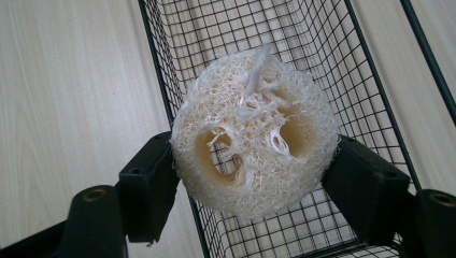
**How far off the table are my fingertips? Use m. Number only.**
0.123

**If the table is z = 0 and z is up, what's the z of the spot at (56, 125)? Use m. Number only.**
0.000

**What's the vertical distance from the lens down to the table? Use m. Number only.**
0.235

